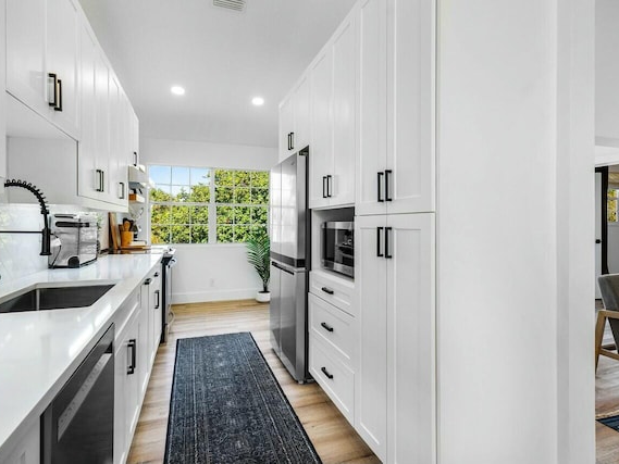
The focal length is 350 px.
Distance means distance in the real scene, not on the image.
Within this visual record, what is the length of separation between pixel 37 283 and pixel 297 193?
168 centimetres

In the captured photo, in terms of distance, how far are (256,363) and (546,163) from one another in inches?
106

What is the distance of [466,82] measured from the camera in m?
1.30

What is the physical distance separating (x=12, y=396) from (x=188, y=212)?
523cm

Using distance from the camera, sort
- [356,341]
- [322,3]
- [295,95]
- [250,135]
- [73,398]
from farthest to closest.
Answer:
1. [250,135]
2. [295,95]
3. [322,3]
4. [356,341]
5. [73,398]

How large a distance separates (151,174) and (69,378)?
16.8 ft

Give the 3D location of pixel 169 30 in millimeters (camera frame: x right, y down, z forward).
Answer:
(-1099, -1579, 2776)

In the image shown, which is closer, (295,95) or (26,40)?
(26,40)

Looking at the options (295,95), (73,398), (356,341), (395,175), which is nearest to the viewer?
(73,398)

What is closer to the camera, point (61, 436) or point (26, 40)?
point (61, 436)

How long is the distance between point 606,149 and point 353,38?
3619 mm

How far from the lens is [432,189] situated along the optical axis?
131 centimetres

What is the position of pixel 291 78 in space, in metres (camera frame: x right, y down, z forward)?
(-0.19, -1.60, 3.67)

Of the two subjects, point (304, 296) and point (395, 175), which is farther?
point (304, 296)

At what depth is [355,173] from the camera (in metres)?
1.93

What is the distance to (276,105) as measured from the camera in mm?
4404

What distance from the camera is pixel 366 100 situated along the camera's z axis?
179 centimetres

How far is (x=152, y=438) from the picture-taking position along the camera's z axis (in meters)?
2.05

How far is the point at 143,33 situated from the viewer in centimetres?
280

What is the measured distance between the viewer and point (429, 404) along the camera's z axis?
4.31ft

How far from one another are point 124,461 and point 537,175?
2.16 meters

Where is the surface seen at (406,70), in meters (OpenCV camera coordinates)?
(0.40, -0.67, 1.44)

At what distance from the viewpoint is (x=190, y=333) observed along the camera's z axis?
4037 millimetres
